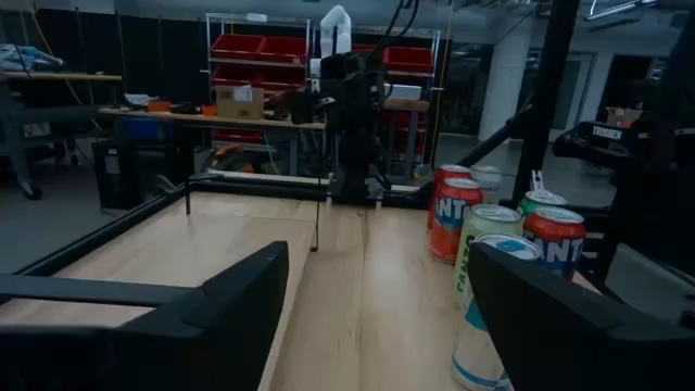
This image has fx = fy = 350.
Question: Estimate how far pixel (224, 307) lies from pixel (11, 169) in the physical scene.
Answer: about 4.19 m

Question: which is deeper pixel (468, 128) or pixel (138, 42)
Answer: pixel (468, 128)

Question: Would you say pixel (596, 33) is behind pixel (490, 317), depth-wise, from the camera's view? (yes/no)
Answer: yes

